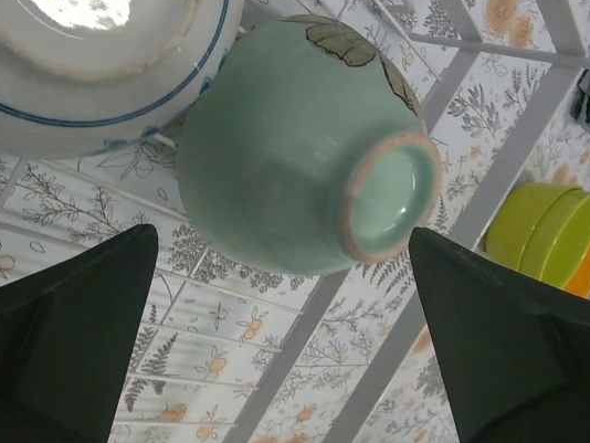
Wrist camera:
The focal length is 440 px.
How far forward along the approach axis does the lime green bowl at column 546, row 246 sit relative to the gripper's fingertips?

4 inches

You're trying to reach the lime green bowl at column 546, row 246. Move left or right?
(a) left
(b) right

(b) right

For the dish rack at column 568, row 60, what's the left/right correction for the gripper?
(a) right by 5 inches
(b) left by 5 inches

(a) right by 5 inches

